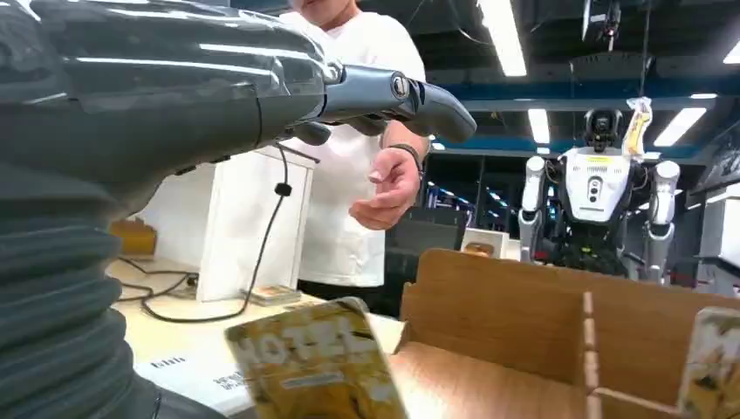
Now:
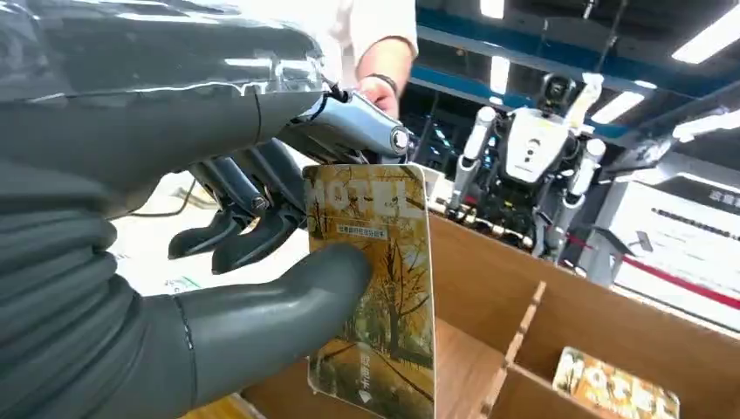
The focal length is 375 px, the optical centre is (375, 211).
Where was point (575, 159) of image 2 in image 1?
[648, 188]
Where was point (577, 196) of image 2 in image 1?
[664, 226]
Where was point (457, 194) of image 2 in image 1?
[526, 250]
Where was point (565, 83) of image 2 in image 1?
[610, 115]
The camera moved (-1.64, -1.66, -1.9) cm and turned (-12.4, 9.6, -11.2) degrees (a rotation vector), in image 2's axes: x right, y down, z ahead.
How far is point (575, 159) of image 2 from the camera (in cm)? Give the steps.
Same point in image 1: (648, 188)
Lens distortion: small
With the camera's turn undone = (648, 188) rotated by (12.4, -9.6, 11.2) degrees = (573, 155)
Shift in y = 155 - 159 = -4 px, too small to triangulate
Depth ~ 195.2 cm
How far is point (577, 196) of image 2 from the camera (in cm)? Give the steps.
Same point in image 1: (664, 226)
Lens distortion: small
With the camera's turn undone = (664, 226) rotated by (12.4, -9.6, 11.2) degrees = (575, 192)
Shift in y = 192 - 196 = -4 px, too small to triangulate
Depth ~ 188.8 cm
